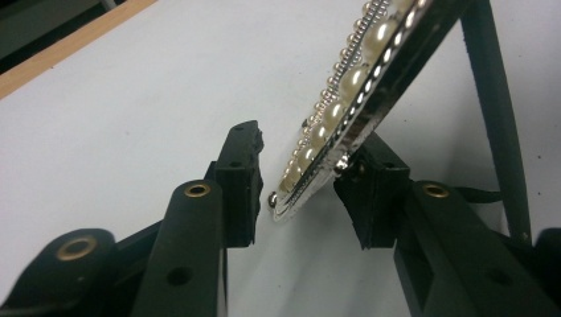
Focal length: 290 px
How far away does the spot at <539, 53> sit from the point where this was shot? Approx. 20.8 cm
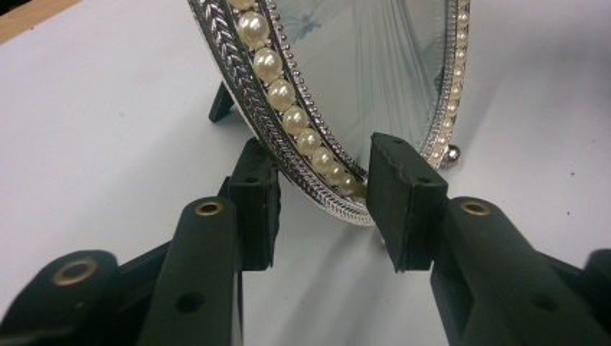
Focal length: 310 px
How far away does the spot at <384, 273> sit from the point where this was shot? Approx. 13.6 cm
